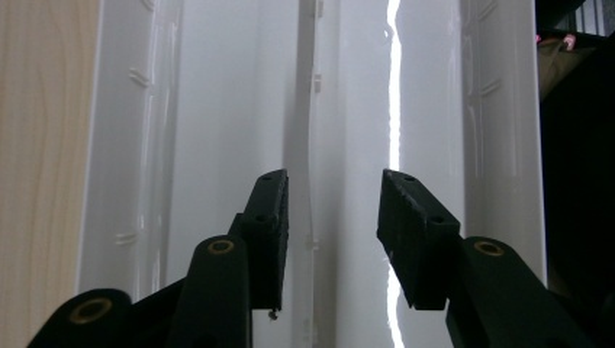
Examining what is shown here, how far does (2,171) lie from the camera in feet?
0.845

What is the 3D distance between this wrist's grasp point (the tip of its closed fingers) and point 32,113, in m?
0.289

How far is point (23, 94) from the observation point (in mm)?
264

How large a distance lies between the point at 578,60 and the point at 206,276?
451mm

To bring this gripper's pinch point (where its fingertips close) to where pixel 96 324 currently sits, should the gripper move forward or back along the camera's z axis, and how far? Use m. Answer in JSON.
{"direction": "back", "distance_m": 0.058}

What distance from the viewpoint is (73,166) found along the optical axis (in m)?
0.259

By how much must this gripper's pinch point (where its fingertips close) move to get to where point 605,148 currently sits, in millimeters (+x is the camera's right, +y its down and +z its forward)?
(242, -29, 150)

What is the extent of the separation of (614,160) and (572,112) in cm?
5.9

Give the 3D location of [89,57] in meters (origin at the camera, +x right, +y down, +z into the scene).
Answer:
(-0.188, -0.101, 0.268)

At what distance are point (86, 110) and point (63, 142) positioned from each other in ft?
0.106

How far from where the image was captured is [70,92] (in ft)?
0.870

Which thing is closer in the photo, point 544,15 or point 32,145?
point 32,145

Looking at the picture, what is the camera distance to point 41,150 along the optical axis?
0.853ft

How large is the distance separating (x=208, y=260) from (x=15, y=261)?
28.3cm

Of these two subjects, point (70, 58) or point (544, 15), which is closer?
point (70, 58)

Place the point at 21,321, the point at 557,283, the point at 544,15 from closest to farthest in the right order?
the point at 21,321 < the point at 557,283 < the point at 544,15

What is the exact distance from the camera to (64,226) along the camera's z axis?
254mm

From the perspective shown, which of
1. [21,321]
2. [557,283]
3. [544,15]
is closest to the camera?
[21,321]

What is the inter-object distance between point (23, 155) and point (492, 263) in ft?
1.106

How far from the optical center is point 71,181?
0.845ft

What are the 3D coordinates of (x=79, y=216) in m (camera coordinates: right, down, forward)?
(-0.186, 0.035, 0.255)

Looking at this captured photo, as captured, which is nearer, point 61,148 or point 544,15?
point 61,148

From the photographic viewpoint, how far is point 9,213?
0.254 metres

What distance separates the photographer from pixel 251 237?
0.272ft

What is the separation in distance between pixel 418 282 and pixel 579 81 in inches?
13.46

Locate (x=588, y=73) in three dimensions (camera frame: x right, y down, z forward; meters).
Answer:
(0.270, -0.097, 0.301)

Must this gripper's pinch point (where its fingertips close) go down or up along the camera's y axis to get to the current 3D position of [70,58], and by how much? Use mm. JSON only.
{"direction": "up", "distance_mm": 107}
